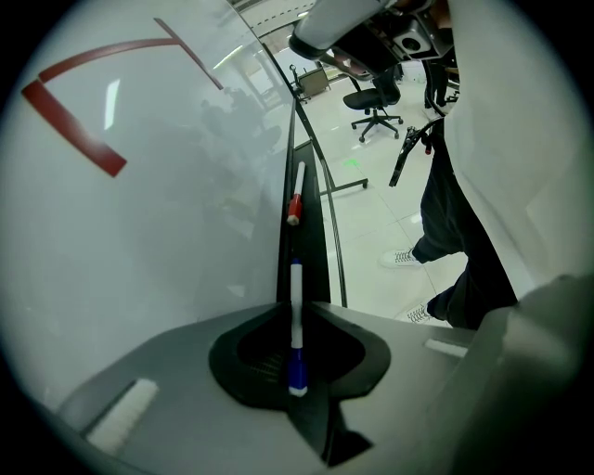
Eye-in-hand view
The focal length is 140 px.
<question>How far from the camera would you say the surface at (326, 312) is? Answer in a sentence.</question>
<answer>From where the picture was taken, the surface at (326, 312) is about 85 millimeters away.</answer>
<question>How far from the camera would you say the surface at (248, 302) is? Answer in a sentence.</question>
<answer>From where the picture was taken, the surface at (248, 302) is about 86 millimeters away.</answer>
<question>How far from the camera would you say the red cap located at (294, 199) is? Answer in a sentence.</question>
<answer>From where the picture was taken, the red cap located at (294, 199) is about 169 millimeters away.</answer>
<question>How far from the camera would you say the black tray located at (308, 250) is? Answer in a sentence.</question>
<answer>From where the picture was taken, the black tray located at (308, 250) is about 142 millimeters away.</answer>
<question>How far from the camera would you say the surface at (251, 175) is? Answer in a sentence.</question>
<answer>From where the picture was taken, the surface at (251, 175) is about 122 millimeters away.</answer>
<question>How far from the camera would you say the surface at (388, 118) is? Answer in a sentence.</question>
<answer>From where the picture was taken, the surface at (388, 118) is about 1280 millimeters away.</answer>
